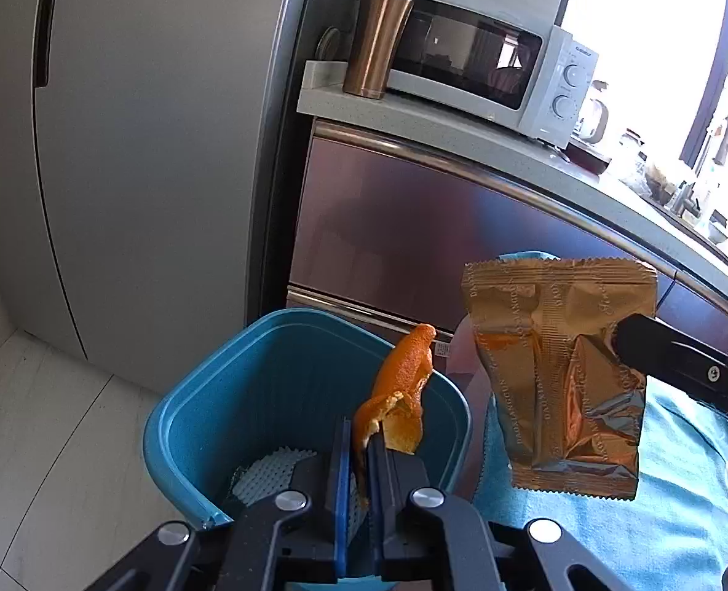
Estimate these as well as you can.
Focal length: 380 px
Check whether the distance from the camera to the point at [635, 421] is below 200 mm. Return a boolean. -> True
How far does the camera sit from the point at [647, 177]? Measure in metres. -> 0.873 m
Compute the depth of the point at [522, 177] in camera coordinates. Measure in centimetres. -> 52.9 cm
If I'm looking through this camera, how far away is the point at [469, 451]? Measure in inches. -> 9.9 in
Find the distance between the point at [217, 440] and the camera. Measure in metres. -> 0.289 m
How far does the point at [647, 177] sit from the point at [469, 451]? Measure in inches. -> 43.7 in
